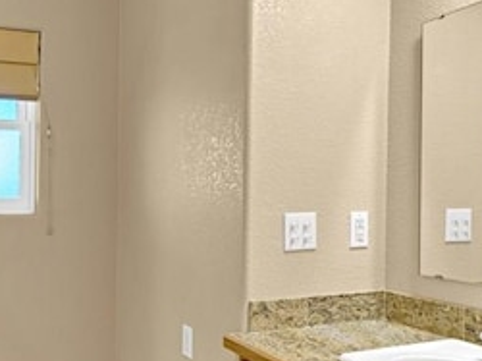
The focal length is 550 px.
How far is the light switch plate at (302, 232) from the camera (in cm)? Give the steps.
Edge pixels: (300, 211), (300, 251)
Actual size ≈ 12.5 cm
Size in pixels = 251 - 211 = 40 px
Depth = focal length · actual size / size in pixels = 550 · 12.5 / 40 = 171.9 cm
